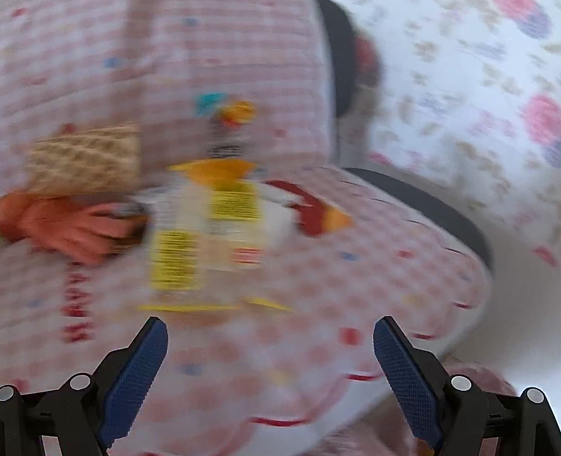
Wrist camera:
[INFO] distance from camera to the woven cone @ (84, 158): 25.9 cm
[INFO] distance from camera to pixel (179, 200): 27.3 cm
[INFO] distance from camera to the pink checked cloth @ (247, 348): 19.6 cm
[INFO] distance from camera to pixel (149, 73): 32.5 cm
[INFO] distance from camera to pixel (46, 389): 13.4 cm
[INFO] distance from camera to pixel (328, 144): 53.8 cm
